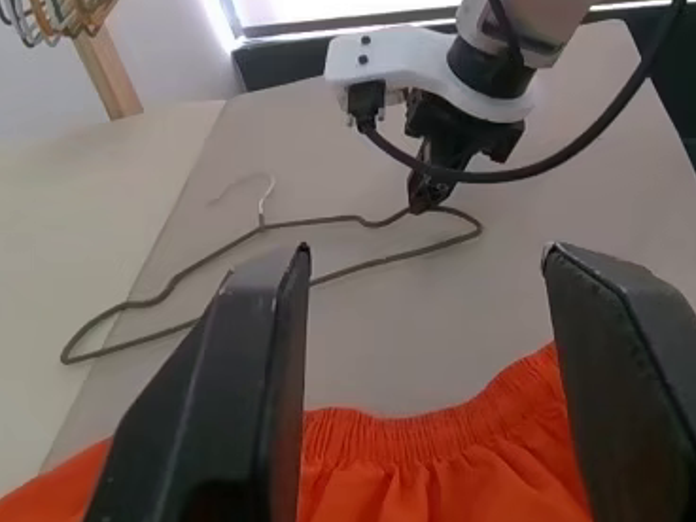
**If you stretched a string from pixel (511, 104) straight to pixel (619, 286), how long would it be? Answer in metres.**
0.364

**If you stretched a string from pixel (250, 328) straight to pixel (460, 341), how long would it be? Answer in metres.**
0.346

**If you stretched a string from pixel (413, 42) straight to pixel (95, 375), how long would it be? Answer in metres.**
0.294

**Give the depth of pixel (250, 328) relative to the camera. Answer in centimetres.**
7.5

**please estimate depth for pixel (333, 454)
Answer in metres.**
0.351

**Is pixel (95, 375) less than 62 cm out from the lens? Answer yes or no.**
Yes

